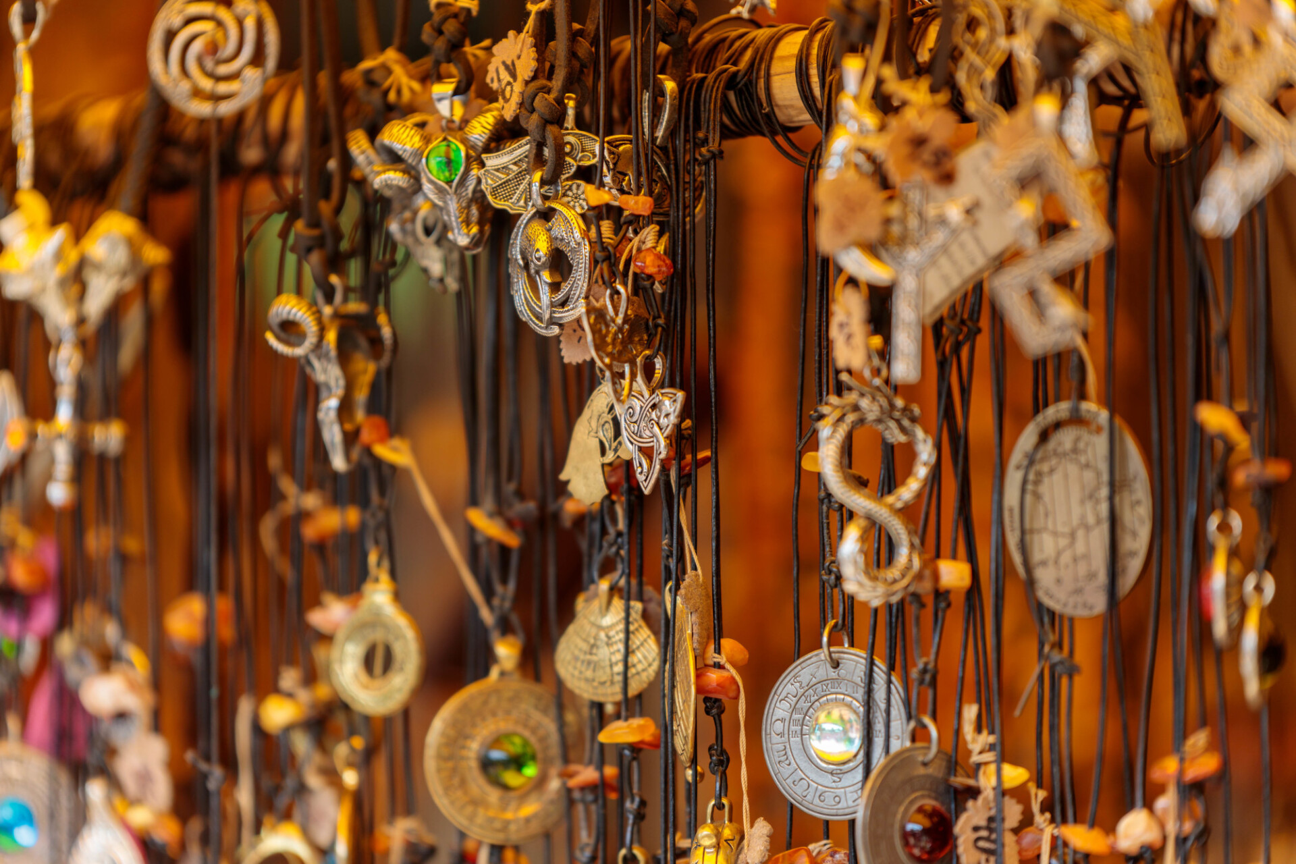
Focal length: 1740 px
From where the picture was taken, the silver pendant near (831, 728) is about 0.331m away.
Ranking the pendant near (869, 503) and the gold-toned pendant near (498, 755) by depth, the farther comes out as the gold-toned pendant.
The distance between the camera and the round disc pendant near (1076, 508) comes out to 0.304m.
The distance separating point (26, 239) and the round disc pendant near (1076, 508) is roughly 0.238m.
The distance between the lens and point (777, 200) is 0.464m.
